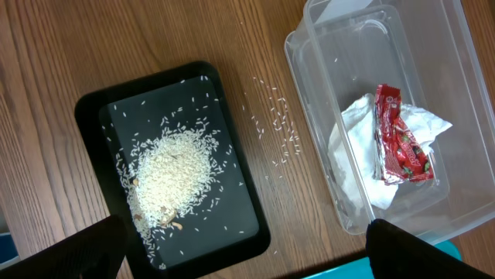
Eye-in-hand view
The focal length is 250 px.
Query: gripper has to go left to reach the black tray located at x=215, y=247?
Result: Yes
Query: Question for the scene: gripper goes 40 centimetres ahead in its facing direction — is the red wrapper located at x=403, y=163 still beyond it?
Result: No
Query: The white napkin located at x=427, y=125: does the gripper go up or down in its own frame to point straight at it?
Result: Down
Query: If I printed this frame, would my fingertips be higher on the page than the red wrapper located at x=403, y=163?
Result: No
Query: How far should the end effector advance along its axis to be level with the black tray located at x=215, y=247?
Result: 19.1 centimetres
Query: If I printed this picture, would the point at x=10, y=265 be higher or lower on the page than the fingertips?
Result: Lower
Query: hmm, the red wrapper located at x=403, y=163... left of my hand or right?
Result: Right
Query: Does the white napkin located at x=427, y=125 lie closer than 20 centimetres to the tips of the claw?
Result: No
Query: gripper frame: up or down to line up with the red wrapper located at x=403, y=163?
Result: Down
